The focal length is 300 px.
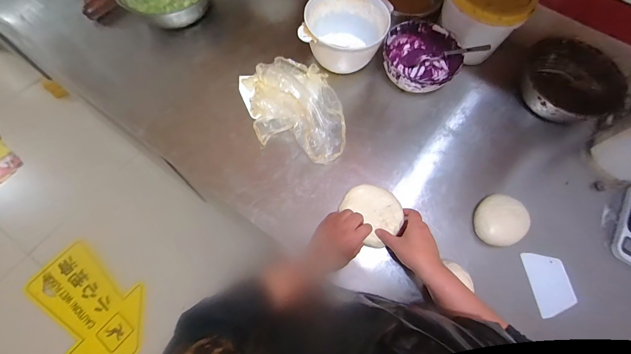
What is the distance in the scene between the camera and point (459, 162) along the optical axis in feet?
2.28

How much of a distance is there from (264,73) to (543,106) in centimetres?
64.2

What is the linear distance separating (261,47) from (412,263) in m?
0.64

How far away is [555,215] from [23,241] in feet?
6.76

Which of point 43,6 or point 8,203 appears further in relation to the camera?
point 8,203

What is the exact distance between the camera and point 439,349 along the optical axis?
27.6 centimetres

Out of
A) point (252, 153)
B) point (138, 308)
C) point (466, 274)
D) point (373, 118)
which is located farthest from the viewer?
point (138, 308)

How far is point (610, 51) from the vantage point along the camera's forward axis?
0.76 meters

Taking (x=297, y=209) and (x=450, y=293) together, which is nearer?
(x=450, y=293)

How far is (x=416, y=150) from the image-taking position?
69.2 cm

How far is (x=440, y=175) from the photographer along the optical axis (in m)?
0.67

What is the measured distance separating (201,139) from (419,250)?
494 mm

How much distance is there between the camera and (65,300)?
1.35 meters

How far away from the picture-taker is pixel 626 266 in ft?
1.99

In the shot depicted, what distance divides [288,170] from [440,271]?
35.4 centimetres

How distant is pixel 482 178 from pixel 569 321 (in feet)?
1.02

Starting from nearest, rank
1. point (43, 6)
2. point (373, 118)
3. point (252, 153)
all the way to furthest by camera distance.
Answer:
point (252, 153) < point (373, 118) < point (43, 6)

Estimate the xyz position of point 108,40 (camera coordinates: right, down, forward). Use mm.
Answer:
(-545, -361, 798)

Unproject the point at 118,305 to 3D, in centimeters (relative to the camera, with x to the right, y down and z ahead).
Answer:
(-90.6, 59.2, 139.2)

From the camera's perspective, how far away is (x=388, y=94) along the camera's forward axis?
76.7 centimetres

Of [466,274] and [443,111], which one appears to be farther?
[443,111]

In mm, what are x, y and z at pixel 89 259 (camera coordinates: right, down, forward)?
(-1065, 387, 1428)

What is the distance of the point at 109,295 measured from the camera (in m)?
1.41
